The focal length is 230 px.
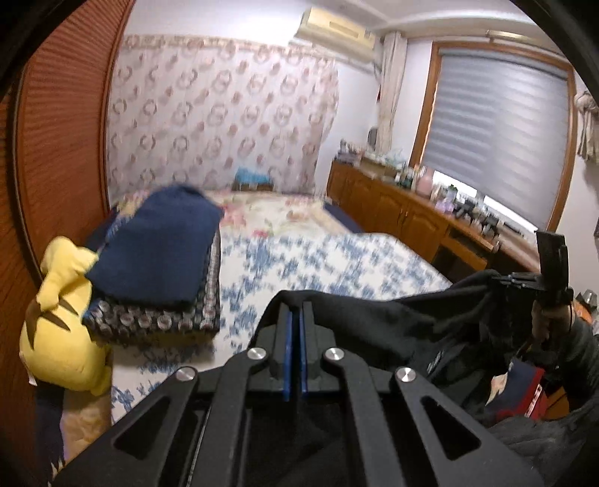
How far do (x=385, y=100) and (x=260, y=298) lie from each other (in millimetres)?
2416

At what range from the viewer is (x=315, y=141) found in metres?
2.145

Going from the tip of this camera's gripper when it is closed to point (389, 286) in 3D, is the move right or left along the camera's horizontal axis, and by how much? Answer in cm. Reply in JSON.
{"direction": "right", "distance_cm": 18.9}

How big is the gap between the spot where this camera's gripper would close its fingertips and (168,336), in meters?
0.177

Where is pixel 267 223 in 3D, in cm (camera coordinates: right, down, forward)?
(-16.0, -13.8, 123.3)

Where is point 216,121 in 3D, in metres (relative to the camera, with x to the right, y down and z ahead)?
(-0.717, -1.119, 1.721)

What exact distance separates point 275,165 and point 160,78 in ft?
4.655

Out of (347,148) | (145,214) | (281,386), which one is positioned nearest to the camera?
(281,386)

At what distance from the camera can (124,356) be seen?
19.2 cm

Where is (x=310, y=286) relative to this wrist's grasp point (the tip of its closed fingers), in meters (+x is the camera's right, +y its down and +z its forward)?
(0.022, 0.029, 0.260)

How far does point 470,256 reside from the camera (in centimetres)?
113.1

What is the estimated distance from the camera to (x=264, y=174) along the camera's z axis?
7.069ft

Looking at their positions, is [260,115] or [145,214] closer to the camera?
[145,214]

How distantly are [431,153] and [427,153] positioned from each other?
0.134ft

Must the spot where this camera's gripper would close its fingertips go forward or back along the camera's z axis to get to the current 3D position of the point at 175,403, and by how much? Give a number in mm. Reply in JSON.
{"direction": "back", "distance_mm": 82}

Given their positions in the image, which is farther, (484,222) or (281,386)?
(484,222)

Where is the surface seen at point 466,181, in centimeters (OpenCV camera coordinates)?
(141.0, -56.3, 148.4)

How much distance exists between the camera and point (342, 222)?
1.457 metres

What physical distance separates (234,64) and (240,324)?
2133 mm

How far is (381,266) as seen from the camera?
50.5 cm

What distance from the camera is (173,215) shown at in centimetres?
30.7

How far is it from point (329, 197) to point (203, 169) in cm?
137.3

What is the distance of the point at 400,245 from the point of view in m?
0.641

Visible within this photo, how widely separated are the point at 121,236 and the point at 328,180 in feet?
7.957

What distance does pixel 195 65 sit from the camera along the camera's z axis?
134.5 cm

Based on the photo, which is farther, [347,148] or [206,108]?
[347,148]

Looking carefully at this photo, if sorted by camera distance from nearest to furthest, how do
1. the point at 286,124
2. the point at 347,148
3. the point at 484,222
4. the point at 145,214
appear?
the point at 145,214 < the point at 484,222 < the point at 286,124 < the point at 347,148
